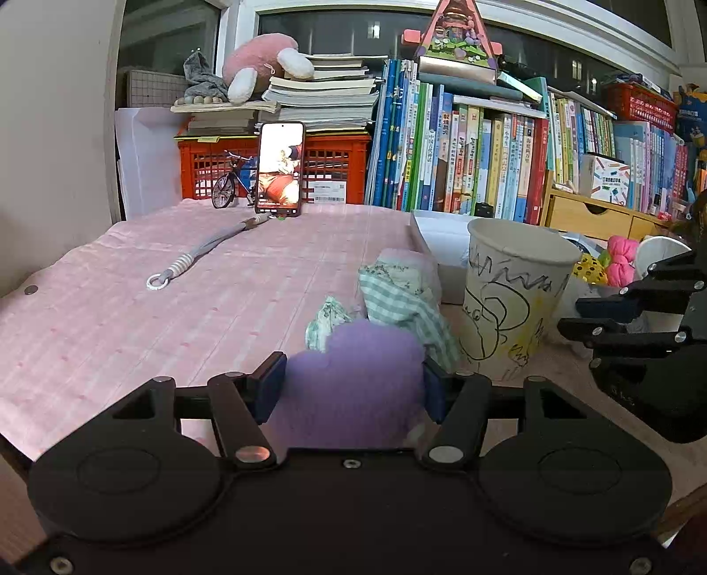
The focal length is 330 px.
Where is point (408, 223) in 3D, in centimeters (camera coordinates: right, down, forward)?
(9.0, -8.9, 52.0)

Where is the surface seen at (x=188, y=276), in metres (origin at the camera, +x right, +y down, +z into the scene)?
(-0.163, -0.002, 0.301)

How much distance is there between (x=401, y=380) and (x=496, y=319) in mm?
84

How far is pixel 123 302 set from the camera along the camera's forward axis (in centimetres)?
24.5

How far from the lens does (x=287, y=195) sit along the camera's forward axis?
529 mm

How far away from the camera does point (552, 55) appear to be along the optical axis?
0.630 meters

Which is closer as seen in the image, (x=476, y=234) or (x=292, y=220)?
(x=476, y=234)

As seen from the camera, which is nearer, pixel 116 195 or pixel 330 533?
pixel 330 533

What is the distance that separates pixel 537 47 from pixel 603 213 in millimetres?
492

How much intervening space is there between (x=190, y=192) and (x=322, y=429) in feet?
2.066

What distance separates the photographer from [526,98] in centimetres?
52.9

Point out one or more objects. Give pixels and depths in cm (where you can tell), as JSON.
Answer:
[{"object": "grey cord", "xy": [208, 245]}, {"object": "purple plush toy", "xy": [354, 376], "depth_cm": 12.8}, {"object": "red crate", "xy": [336, 164], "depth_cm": 56.8}, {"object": "white box", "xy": [442, 248], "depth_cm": 41.2}, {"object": "phone", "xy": [281, 168], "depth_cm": 52.0}, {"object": "scribbled paper cup", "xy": [513, 301], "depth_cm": 16.6}]

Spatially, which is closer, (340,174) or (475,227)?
(475,227)

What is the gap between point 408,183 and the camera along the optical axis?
1.992ft

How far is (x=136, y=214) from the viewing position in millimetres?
479

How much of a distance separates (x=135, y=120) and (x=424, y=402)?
1.976ft

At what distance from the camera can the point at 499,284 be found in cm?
16.8

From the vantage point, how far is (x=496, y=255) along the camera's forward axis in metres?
0.163
